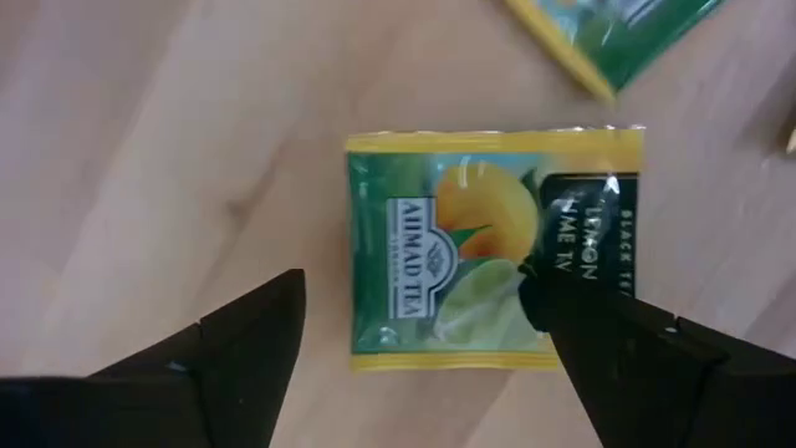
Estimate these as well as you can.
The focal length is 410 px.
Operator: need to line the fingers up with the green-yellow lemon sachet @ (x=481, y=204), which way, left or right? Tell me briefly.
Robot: Measured against the claw, the green-yellow lemon sachet @ (x=481, y=204) lies right.
